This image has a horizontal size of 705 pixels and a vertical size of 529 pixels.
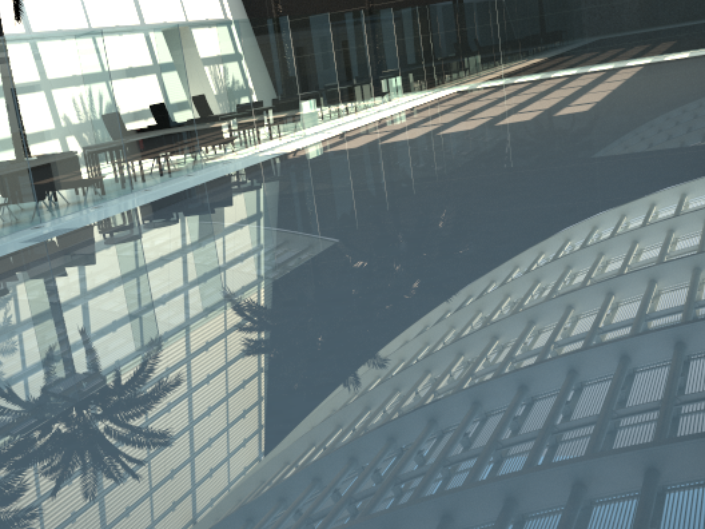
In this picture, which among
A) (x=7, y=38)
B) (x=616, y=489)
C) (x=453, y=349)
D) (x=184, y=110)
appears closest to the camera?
(x=616, y=489)

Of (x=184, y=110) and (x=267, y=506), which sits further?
(x=184, y=110)

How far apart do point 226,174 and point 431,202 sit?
328 inches

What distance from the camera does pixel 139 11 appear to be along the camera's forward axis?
3463cm

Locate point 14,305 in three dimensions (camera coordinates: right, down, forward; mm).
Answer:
(-3117, 366, 10543)

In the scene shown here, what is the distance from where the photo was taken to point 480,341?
6.89 m

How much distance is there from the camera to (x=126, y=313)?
30.7 ft

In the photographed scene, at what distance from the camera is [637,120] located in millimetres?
18713

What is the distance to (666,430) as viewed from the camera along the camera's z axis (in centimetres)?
500

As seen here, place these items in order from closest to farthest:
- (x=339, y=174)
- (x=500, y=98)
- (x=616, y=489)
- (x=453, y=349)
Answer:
(x=616, y=489), (x=453, y=349), (x=339, y=174), (x=500, y=98)

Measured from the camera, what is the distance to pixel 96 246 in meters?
13.8

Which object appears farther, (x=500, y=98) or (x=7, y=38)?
(x=500, y=98)

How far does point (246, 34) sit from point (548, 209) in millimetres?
14497

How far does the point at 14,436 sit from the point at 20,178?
1087 cm

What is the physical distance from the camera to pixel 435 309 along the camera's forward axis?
7.89 metres

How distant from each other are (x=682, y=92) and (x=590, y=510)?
64.1ft

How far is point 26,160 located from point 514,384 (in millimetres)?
12248

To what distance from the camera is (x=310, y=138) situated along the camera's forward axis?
2634 centimetres

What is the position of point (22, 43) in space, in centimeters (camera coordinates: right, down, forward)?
(-476, -317, 1690)

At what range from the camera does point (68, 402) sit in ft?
22.4

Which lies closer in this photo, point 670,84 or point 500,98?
point 670,84

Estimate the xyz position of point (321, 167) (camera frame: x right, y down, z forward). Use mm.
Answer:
(-528, -1546, 19259)

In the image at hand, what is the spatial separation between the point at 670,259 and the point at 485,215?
340cm
